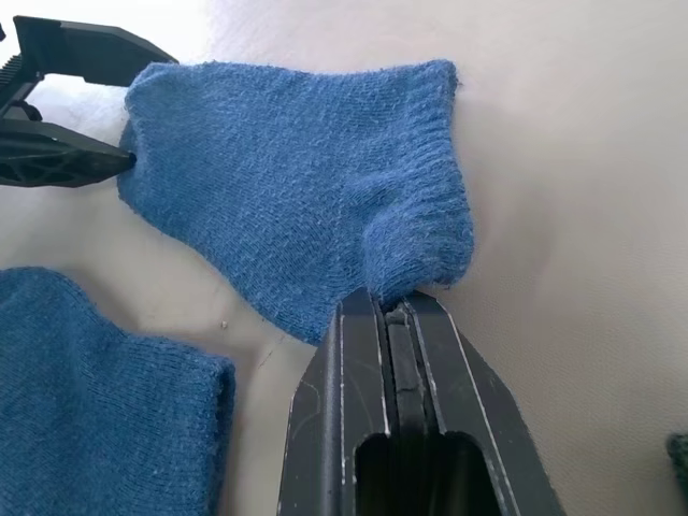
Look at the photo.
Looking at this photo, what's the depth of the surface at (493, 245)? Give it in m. approximately 0.105 m
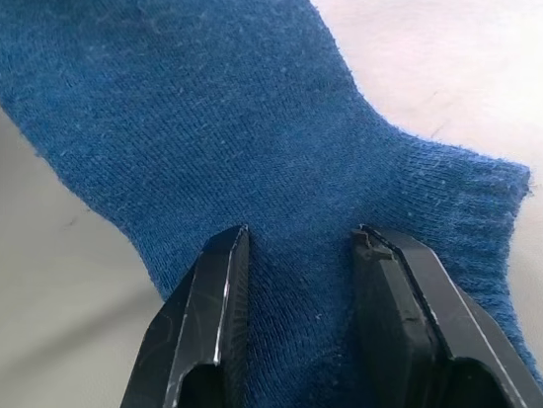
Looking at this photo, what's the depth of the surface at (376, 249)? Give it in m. approximately 0.085 m
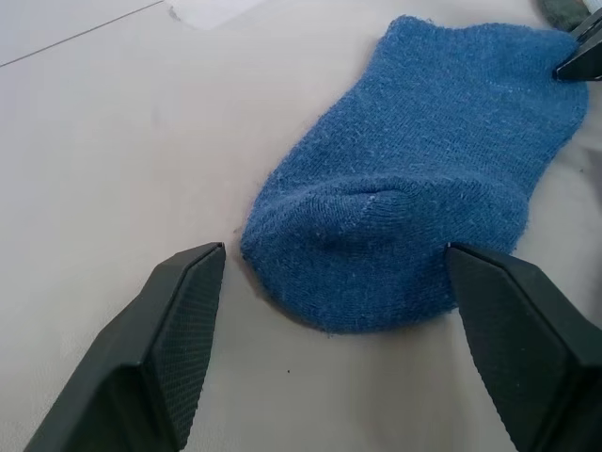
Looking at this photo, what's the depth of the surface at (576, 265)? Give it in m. approximately 0.113 m
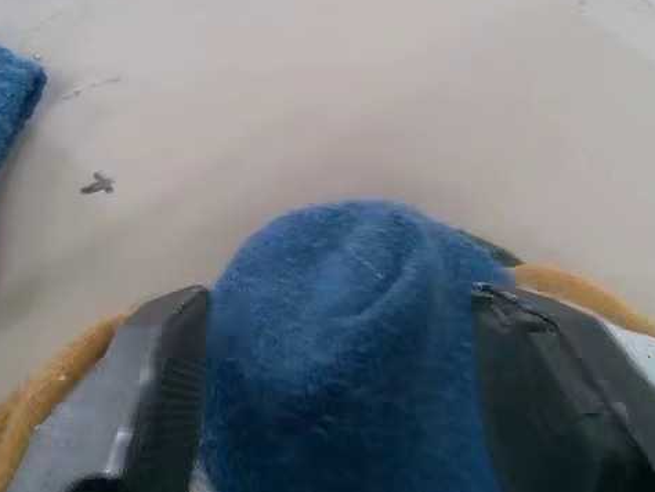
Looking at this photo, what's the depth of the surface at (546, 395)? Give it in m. approximately 0.073 m
